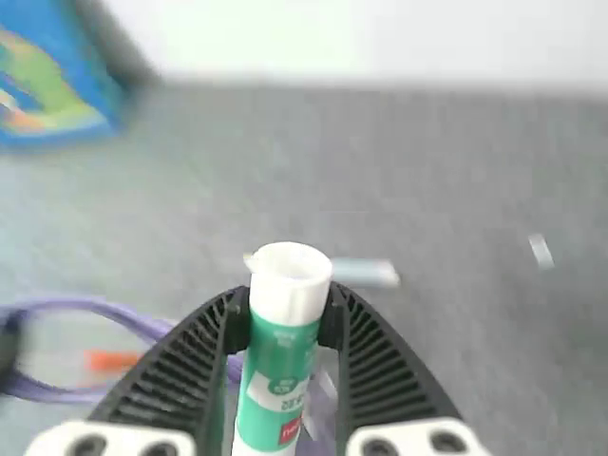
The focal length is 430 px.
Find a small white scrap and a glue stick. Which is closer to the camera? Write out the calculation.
Small white scrap: pixel (541, 249), depth: about 37.8 cm
Glue stick: pixel (280, 352), depth: about 12.7 cm
Comparison: 12.7 < 37.8
Closer: glue stick
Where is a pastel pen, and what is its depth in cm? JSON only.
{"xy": [361, 272], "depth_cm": 40.6}
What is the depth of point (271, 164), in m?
0.509
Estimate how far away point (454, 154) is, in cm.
45.1
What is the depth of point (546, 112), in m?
0.450
